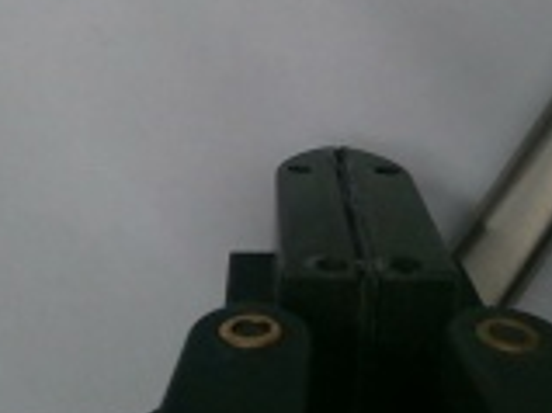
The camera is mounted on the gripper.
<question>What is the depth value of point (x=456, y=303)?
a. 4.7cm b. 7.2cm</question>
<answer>b</answer>
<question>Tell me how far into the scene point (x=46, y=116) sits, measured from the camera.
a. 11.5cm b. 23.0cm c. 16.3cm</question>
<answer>a</answer>
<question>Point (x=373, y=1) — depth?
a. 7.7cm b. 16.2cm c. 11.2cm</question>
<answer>c</answer>
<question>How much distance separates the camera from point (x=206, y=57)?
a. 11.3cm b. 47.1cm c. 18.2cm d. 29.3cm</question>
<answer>a</answer>
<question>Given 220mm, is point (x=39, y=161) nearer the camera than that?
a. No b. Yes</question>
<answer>b</answer>
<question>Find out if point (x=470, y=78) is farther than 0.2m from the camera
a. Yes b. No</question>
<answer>b</answer>
